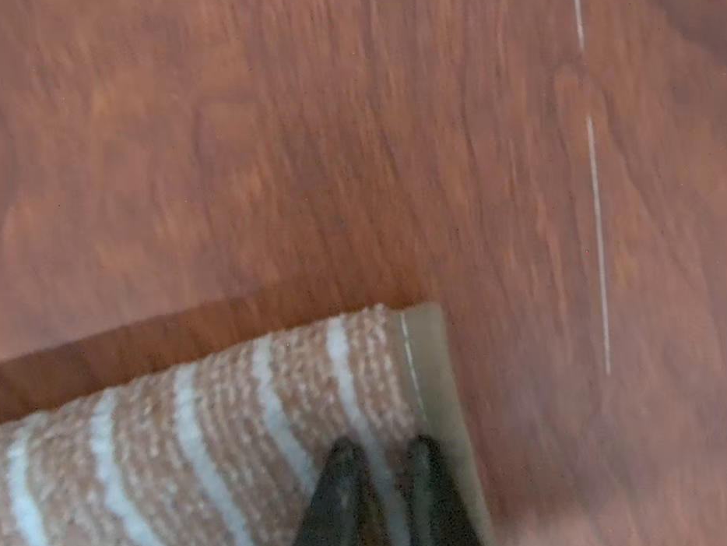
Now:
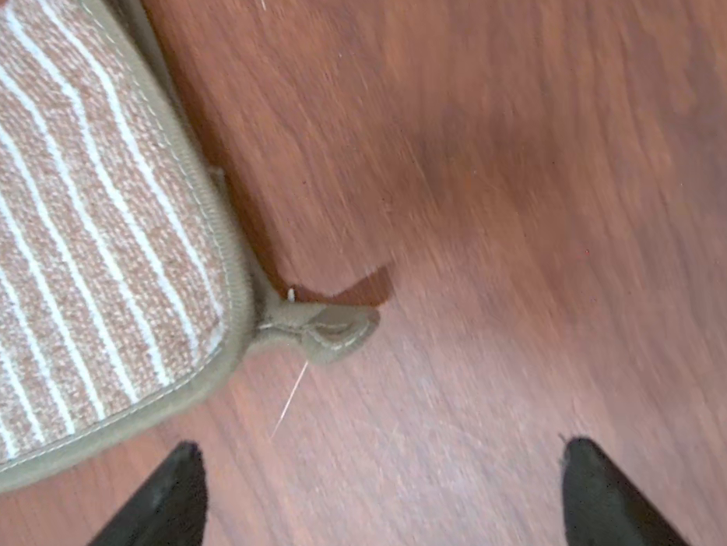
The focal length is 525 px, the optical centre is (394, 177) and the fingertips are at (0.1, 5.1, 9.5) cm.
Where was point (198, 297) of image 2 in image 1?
out of view
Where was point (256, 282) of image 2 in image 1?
out of view
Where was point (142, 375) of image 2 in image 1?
out of view
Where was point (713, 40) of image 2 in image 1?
out of view
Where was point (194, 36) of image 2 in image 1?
[487, 385]
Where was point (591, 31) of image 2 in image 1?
out of view
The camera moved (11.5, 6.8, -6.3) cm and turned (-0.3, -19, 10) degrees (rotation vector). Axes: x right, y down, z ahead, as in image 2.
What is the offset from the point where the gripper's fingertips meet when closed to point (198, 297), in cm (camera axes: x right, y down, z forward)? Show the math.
Same point in image 1: out of view, so can't triangulate
Depth by eye ~ 15.1 cm
Right of the camera ~ -5.6 cm
Down from the camera ~ 3.2 cm
Offset = (right, down, depth) - fingertips = (-5.6, 3.2, 15.1) - (0.1, 5.1, 9.5) = (-5.7, -1.9, 5.6) cm
Between the fingers? no
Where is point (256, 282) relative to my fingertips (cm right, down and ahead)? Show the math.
Same point in image 1: out of view, so can't triangulate
Depth by eye ~ 15.0 cm
Right of the camera ~ -3.9 cm
Down from the camera ~ 2.8 cm
Offset = (right, down, depth) - fingertips = (-3.9, 2.8, 15.0) - (0.1, 5.1, 9.5) = (-4.0, -2.3, 5.5) cm
Between the fingers? no
